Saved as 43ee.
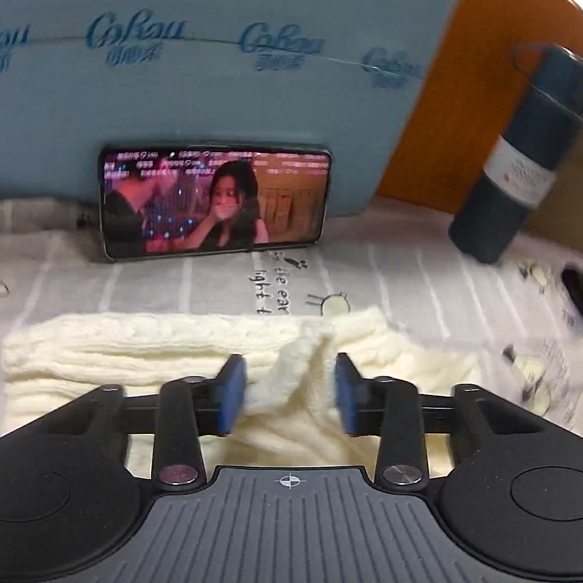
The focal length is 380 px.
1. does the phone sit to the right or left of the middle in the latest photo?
left
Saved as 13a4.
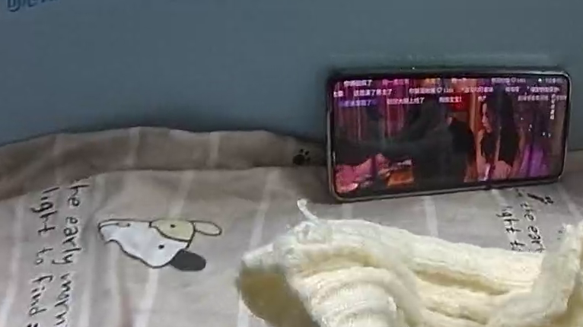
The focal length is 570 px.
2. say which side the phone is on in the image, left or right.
right
